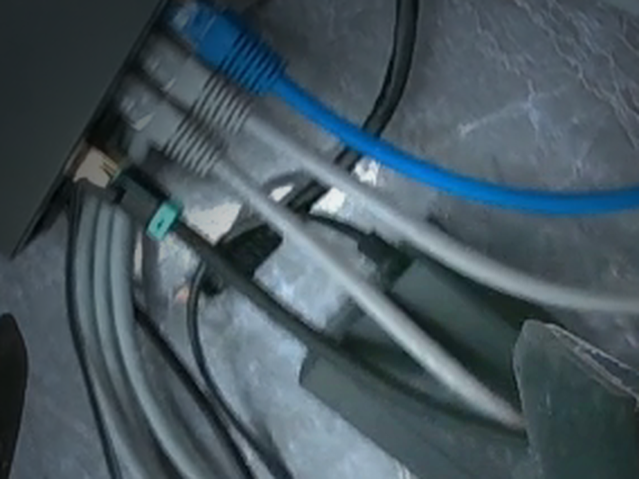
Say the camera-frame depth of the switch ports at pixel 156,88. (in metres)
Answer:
Approx. 0.246 m
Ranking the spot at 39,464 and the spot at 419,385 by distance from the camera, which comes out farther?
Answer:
The spot at 39,464
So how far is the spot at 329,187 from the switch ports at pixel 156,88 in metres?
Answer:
Approx. 0.060 m
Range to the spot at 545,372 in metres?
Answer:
Approx. 0.139 m
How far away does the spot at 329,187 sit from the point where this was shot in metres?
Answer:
Approx. 0.268 m
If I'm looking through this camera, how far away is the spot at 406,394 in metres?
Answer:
Approx. 0.247 m
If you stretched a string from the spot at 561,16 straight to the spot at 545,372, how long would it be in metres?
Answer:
Approx. 0.146 m
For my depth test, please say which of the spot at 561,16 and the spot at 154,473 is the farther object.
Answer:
The spot at 154,473
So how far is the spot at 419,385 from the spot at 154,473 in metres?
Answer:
Approx. 0.117 m
